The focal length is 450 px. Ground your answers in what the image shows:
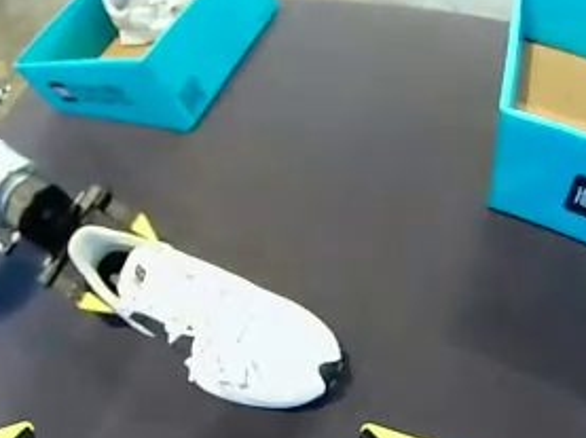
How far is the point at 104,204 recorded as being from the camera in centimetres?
47.9

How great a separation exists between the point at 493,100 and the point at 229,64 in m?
0.39

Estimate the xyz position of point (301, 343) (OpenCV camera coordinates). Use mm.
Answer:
(9, 103, 360)

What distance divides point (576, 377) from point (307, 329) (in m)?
0.26

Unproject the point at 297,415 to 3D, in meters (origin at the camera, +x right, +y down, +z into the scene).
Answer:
(0.009, 0.180, 0.385)

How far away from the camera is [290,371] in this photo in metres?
0.35

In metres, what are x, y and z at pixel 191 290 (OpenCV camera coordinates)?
(-0.088, 0.063, 0.378)

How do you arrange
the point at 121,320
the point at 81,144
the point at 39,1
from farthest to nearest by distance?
the point at 39,1 → the point at 81,144 → the point at 121,320

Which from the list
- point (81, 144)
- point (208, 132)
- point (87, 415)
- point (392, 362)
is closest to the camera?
point (392, 362)

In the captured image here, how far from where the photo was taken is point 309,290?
1.470ft

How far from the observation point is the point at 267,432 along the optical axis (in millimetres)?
381

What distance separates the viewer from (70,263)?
455 millimetres

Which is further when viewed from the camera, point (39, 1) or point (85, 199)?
point (39, 1)

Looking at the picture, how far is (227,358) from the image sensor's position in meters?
0.36

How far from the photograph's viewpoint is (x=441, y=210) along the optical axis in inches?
17.91

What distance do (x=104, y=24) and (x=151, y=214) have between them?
0.52m

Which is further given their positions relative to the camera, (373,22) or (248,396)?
(373,22)

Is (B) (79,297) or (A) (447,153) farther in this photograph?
(A) (447,153)

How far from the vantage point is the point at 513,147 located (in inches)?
13.76

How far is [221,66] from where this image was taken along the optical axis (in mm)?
638

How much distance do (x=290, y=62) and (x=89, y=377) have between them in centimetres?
51.4

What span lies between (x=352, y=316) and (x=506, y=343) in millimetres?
154

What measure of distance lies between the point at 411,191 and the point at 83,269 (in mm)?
358
